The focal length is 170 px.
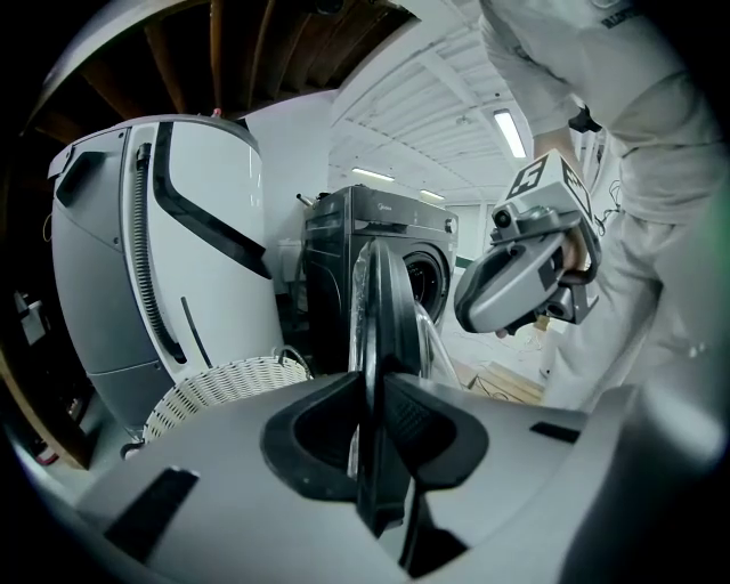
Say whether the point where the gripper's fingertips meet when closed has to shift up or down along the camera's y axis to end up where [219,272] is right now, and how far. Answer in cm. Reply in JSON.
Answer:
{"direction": "up", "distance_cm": 10.0}

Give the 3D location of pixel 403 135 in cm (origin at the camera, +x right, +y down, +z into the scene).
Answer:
(60.5, -270.9, 233.0)

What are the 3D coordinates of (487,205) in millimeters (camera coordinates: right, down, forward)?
(3843, -2769, 4548)

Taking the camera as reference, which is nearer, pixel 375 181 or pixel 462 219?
pixel 375 181

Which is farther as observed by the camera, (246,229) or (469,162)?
(469,162)

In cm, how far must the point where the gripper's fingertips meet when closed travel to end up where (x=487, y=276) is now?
12.3

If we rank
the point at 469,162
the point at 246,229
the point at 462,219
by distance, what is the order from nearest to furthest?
the point at 246,229
the point at 469,162
the point at 462,219

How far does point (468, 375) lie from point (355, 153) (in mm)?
4145

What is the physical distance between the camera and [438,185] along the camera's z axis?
4.382 metres

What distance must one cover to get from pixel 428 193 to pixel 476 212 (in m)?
1.759

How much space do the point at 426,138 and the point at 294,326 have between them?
3.530m

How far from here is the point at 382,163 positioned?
3489 mm

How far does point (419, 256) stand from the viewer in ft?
2.056

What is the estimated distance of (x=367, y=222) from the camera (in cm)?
46.6

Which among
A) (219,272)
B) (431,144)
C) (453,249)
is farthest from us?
(431,144)

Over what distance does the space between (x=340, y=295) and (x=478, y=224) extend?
20.201 feet

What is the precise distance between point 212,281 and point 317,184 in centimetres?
178.3

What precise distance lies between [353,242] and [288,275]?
1096 millimetres

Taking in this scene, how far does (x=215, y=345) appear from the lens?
0.339 metres

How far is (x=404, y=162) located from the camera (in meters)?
3.341

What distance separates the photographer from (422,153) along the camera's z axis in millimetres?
2863

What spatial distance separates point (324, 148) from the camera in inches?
61.71

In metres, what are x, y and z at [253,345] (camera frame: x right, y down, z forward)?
(-0.324, 0.152, 0.424)

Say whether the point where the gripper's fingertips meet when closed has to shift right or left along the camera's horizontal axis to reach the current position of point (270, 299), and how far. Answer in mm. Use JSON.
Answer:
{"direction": "left", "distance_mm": 316}

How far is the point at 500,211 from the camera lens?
13.9 centimetres

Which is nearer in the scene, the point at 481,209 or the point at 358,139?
the point at 358,139

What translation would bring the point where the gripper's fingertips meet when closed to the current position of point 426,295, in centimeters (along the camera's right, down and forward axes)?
(28.0, -3.2, 72.0)
